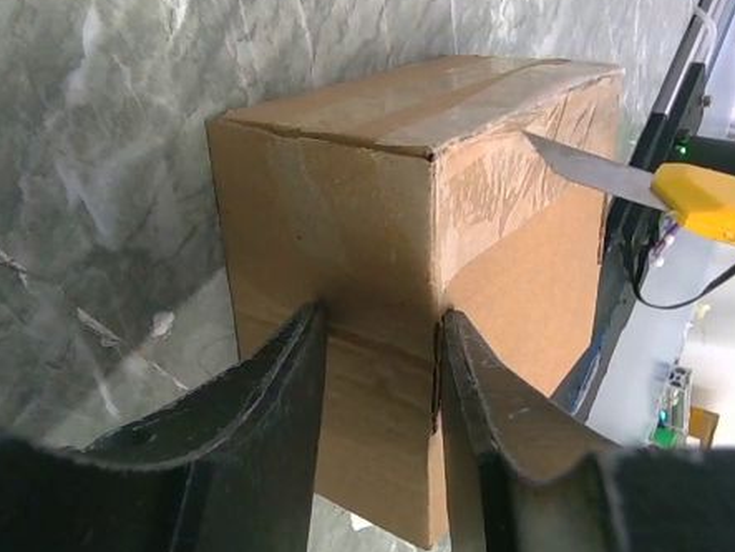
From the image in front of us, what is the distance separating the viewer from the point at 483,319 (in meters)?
0.152

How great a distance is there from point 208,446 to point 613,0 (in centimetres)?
35.3

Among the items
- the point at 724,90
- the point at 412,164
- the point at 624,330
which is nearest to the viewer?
the point at 412,164

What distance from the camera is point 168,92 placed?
0.139 meters

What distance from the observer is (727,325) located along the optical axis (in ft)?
4.483

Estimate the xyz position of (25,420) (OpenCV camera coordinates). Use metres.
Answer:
(-0.067, 0.028, 0.133)

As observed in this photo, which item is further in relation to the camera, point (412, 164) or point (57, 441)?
point (57, 441)

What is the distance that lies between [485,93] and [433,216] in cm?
4.9

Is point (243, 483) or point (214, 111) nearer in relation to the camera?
point (243, 483)

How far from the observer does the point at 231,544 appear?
0.067 m

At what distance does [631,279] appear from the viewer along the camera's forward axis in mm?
506

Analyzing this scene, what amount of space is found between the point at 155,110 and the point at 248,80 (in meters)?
0.027

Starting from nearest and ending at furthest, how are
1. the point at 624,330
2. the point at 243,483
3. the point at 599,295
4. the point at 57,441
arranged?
the point at 243,483 → the point at 57,441 → the point at 599,295 → the point at 624,330

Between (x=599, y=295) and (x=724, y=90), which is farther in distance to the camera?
(x=724, y=90)

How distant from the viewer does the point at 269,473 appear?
0.084 m

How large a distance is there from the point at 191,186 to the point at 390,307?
0.054 meters

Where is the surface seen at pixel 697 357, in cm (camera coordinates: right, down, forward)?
(80.1, 19.8, 153.2)

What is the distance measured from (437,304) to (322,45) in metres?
0.083

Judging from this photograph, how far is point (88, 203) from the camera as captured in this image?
0.131m

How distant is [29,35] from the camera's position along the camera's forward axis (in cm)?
11.4

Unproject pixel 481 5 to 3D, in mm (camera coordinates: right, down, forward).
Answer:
(42, -99, 232)

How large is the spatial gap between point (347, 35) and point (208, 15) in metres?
0.048

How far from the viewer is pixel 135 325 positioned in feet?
0.487
